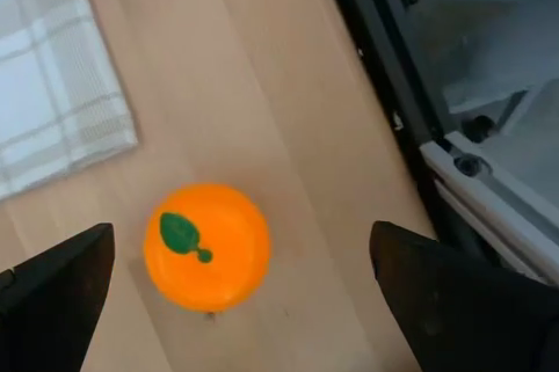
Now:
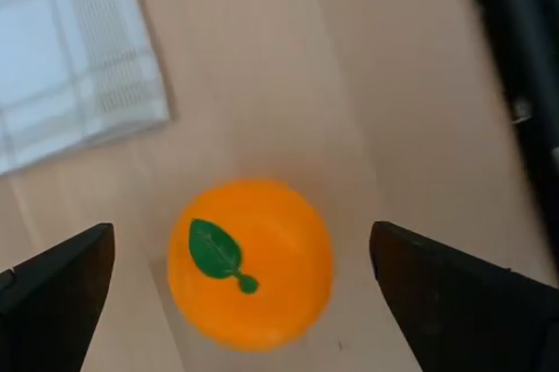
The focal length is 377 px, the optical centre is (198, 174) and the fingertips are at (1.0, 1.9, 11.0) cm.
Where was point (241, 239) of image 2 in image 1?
[198, 223]
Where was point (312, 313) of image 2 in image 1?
[255, 279]
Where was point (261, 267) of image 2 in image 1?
[214, 243]
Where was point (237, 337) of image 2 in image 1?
[200, 298]
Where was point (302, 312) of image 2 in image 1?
[246, 276]
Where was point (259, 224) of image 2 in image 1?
[211, 212]
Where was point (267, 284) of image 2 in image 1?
[219, 255]
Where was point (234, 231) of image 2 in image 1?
[193, 218]
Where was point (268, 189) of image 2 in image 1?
[216, 188]
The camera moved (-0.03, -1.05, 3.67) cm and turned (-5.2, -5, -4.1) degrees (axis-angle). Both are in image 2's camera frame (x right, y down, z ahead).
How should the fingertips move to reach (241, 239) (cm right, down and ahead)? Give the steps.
In image 1: (198, 223)
Lens distortion: small
Corrected for the turn = (198, 223) rotated by (5.2, 5, 4.1) degrees = (229, 190)
Parallax in y = 190 - 239 = -49 px
Pixels from centre = 190 - 174 = 16 px
Depth = (focal length · move down - pixels from centre · move ahead) / parallax = (377 · (-1.05) - 16 · 3.67) / (-49) = (-395.85 - 58.72) / (-49) = -454.57 / (-49) = 9.3 cm
Right of the camera = (x - centre x) · depth / focal length = (241 - 198) · 9.3 / 377 = 1.1 cm
Down from the camera = (y - centre y) · depth / focal length = (239 - 174) · 9.3 / 377 = 1.6 cm
From the fingertips = (right, down, depth) - fingertips = (1.1, 1.6, 9.3) - (1.0, 1.9, 11.0) = (0.1, -0.3, -1.7) cm
Is that point where the fingertips would close? yes
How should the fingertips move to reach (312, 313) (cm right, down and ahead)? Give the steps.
In image 1: (255, 279)
Lens distortion: small
Corrected for the turn = (255, 279) rotated by (5.2, 5, 4.1) degrees = (281, 249)
Parallax in y = 249 - 313 = -64 px
Pixels from centre = 249 - 174 = 75 px
Depth = (focal length · move down - pixels from centre · move ahead) / parallax = (377 · (-1.05) - 75 · 3.67) / (-64) = (-395.85 - 275.25) / (-64) = -671.1 / (-64) = 10.5 cm
Right of the camera = (x - centre x) · depth / focal length = (312 - 198) · 10.5 / 377 = 3.2 cm
Down from the camera = (y - centre y) · depth / focal length = (313 - 174) · 10.5 / 377 = 3.9 cm
From the fingertips = (right, down, depth) - fingertips = (3.2, 3.9, 10.5) - (1.0, 1.9, 11.0) = (2.2, 2.0, -0.5) cm
Is that point where the fingertips would close? maybe
